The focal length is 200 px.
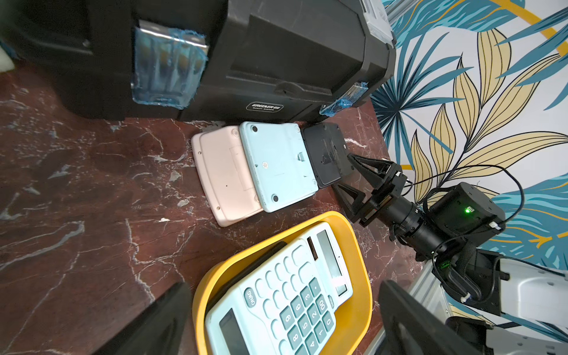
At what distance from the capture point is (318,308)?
0.24 m

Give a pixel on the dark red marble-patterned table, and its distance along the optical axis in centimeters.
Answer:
[76, 200], 18.4 centimeters

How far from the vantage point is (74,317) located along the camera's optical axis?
166 millimetres

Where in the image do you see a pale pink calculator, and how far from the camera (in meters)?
(221,178), 0.253 meters

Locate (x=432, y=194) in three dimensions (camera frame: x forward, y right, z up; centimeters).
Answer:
(61.4, 46.0, -5.2)

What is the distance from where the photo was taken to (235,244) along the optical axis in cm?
26.3

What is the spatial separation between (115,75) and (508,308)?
50.2cm

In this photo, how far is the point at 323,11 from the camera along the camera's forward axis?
7.74 inches

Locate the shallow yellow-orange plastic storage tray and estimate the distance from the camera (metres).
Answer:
[358, 277], 0.314 metres

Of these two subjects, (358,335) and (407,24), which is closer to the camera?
(358,335)

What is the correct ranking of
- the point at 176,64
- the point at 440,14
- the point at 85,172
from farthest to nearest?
1. the point at 440,14
2. the point at 85,172
3. the point at 176,64

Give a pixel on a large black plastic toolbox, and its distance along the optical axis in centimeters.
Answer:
(291, 61), 20.6 centimeters

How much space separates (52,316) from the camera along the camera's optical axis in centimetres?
15.9

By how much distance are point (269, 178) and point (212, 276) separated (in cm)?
12.7

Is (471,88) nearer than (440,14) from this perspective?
Yes

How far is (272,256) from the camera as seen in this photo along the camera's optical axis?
0.25m

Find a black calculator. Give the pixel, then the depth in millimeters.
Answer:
[326,153], 365 millimeters

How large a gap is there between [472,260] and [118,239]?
465mm

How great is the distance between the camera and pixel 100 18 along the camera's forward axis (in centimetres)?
10.8

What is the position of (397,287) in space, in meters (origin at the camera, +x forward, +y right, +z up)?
(0.084, 0.048, -0.044)

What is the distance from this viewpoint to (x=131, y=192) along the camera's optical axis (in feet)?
0.69

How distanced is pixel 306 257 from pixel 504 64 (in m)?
0.66

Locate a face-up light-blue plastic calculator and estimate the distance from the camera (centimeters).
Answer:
[295,301], 22.7 centimeters
